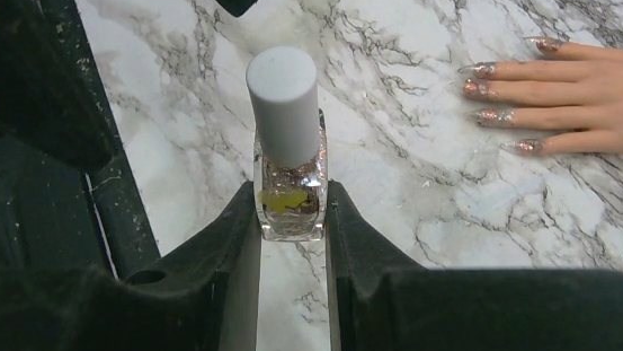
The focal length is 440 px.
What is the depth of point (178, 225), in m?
0.278
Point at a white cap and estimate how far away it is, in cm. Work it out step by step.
Pixel: (283, 72)
Opposite edges: (254, 109), (317, 105)
Size in pixels = sqrt((317 - 254)^2 + (109 - 105)^2) = 63 px
Actual size: about 1.4 cm
Depth = focal length * actual size / size in pixels = 440 * 1.4 / 63 = 9.8 cm
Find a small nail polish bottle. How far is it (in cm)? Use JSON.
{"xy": [291, 138], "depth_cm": 10.5}
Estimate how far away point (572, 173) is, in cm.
30.5
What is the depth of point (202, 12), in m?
0.366
